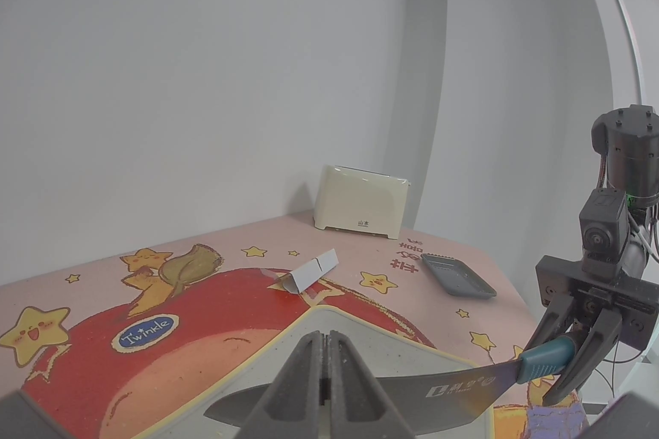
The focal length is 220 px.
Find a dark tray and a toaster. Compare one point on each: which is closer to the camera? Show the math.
Dark tray: pixel (458, 275), depth ~ 38.2 cm
Toaster: pixel (361, 203), depth ~ 55.2 cm
Compare the depths: 38.2 < 55.2
Answer: dark tray
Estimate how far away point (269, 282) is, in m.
0.281
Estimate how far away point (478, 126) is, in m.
1.058
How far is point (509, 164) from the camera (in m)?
1.036
